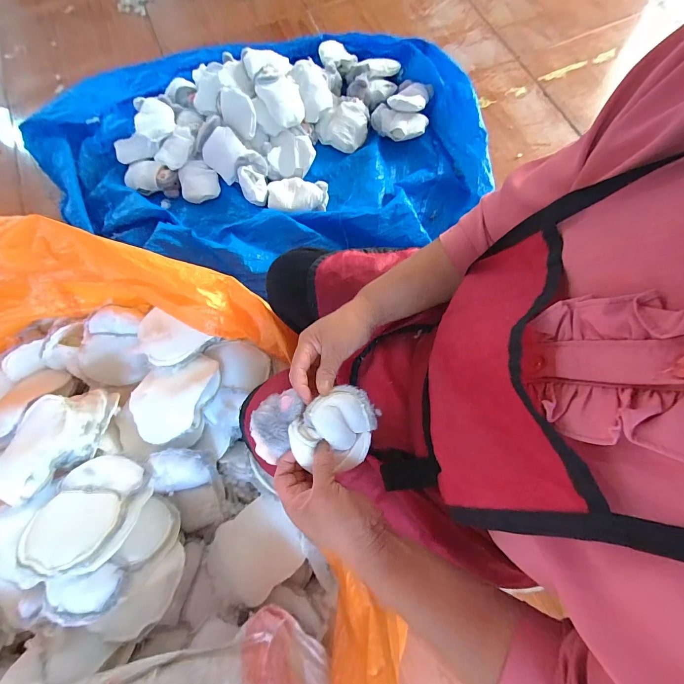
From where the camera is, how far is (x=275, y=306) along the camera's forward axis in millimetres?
569

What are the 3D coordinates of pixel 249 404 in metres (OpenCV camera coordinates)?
(-0.148, 0.100, 0.526)

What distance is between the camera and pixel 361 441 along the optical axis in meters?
0.375

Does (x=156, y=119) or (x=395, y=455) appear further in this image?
(x=156, y=119)

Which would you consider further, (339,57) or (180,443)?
(339,57)

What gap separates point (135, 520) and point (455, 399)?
0.530 metres

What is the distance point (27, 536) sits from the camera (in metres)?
0.475

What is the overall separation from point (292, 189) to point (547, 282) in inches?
36.97

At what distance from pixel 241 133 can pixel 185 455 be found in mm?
934

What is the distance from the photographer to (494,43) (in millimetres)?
1215

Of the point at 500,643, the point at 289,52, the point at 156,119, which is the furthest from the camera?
the point at 289,52

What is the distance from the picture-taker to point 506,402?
0.242 m

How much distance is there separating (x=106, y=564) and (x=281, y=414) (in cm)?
37.2

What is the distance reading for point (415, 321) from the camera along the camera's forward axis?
47.5 cm

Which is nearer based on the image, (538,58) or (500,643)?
(500,643)

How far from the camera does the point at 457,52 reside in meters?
1.188

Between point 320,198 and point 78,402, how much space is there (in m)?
0.779

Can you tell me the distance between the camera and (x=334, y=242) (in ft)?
3.143

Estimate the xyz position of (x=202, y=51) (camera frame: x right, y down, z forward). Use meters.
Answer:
(-0.469, -0.974, 1.102)

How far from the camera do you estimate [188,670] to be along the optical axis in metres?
0.403

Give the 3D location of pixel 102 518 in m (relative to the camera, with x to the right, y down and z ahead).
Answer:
(-0.352, 0.260, 0.484)

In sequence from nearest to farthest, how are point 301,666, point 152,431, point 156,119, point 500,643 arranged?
point 500,643
point 301,666
point 152,431
point 156,119

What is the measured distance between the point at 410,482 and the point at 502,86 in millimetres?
1419
